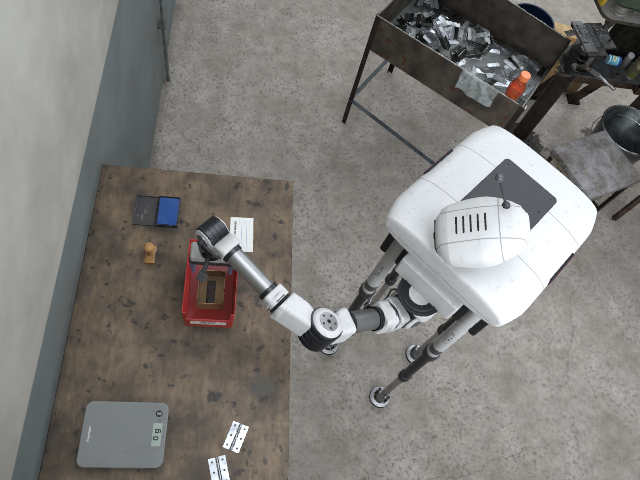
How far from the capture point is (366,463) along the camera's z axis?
2480 millimetres

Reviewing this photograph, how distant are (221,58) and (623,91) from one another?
2.723 metres

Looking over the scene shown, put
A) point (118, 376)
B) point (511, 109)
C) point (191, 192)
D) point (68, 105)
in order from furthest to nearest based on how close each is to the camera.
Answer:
1. point (511, 109)
2. point (191, 192)
3. point (118, 376)
4. point (68, 105)

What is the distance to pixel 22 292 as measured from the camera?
1.255 m

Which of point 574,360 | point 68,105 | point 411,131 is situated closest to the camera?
point 68,105

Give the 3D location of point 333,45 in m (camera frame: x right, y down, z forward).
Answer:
(0.086, -1.240, 3.604)

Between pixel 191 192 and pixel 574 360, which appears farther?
pixel 574 360

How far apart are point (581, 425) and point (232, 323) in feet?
6.432

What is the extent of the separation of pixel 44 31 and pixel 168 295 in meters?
0.807

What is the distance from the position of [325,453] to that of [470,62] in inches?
79.33

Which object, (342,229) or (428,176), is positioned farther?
(342,229)

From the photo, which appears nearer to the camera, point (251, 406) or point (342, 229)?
point (251, 406)

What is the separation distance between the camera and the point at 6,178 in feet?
3.677

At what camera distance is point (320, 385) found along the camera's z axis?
2.601 m

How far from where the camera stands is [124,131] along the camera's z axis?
7.382 ft

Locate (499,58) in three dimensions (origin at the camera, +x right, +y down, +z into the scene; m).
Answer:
(0.926, -0.936, 2.916)

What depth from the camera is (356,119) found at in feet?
11.021

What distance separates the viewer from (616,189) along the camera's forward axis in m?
2.801

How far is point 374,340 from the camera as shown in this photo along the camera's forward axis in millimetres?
2747

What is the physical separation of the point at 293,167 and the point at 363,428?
1.419m

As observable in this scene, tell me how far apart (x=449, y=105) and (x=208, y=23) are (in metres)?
1.584

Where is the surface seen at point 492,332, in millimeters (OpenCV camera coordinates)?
(878, 471, 2877)

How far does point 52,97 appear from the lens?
4.459ft
